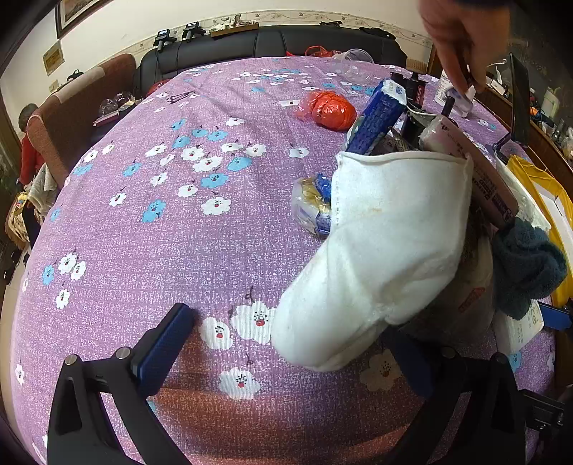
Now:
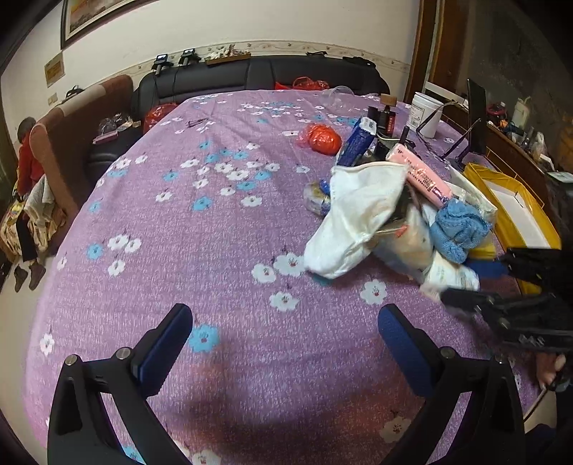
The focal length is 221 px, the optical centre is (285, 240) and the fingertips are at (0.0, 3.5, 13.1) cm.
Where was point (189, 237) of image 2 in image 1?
[131, 264]
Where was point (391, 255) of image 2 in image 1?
[428, 326]
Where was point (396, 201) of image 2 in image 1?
[462, 237]
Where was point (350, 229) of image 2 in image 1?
[358, 291]
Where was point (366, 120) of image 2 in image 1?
[391, 83]
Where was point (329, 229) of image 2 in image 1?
[319, 284]
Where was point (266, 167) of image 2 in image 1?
[246, 151]
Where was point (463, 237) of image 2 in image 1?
[534, 283]
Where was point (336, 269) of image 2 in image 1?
[320, 364]
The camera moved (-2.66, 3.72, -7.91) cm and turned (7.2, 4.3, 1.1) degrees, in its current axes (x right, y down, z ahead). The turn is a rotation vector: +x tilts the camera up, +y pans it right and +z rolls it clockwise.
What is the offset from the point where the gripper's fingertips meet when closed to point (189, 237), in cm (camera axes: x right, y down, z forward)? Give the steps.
Same point in image 1: (131, 264)
Lens distortion: too large to triangulate
Depth: about 19.5 cm
Right of the camera: about -9.1 cm
Down from the camera: about -0.3 cm
Offset = (right, down, depth) - fingertips = (-9.1, -0.3, 19.5) - (0.0, 3.5, 13.1) = (-9.1, -3.8, 6.4) cm
If I closed now, would that point be between the fingertips? no
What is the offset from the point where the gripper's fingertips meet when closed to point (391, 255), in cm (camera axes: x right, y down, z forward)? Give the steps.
Same point in image 1: (428, 326)
Lens distortion: too large to triangulate
Depth: about 15.4 cm
Right of the camera: about 8.0 cm
Down from the camera: about 1.1 cm
Offset = (right, down, depth) - fingertips = (8.0, 1.1, 15.4) - (0.0, 3.5, 13.1) = (8.0, -2.4, 2.3) cm
If I closed now, would that point be between the fingertips? no
